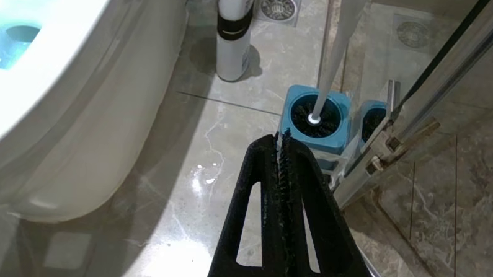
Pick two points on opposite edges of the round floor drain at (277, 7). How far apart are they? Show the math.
Actual size ~ 8.3 cm
Endpoints: (260, 7), (295, 7)
Size in pixels = 295 - 260 = 35 px
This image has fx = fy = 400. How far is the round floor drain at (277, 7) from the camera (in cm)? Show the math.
Depth = focal length * actual size / size in pixels = 400 * 8.3 / 35 = 94.9 cm
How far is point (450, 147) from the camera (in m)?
0.787
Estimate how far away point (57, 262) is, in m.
0.685
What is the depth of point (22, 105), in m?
0.339
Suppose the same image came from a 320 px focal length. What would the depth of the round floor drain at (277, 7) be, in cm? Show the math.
Depth = focal length * actual size / size in pixels = 320 * 8.3 / 35 = 75.9 cm
